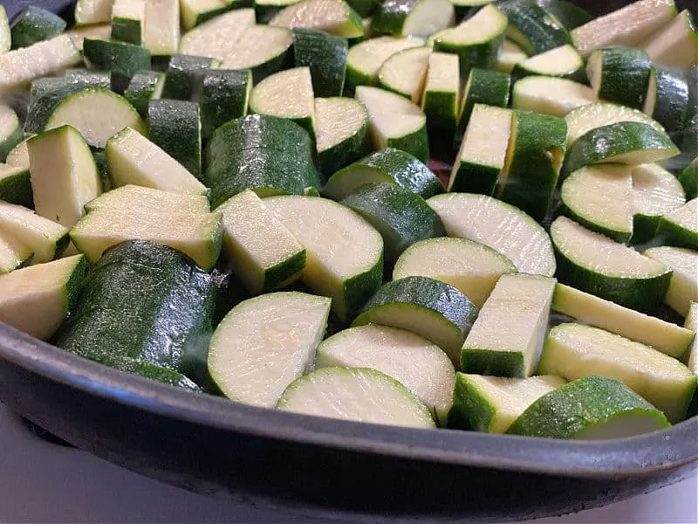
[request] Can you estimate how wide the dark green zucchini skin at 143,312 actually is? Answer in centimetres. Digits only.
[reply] 4.6
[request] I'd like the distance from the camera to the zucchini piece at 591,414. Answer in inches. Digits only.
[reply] 12.0
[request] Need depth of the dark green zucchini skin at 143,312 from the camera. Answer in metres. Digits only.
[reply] 0.342
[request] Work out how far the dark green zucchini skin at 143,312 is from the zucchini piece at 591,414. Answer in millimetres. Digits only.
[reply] 147
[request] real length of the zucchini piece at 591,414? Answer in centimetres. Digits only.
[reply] 4.3
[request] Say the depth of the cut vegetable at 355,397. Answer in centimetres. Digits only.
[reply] 31.7
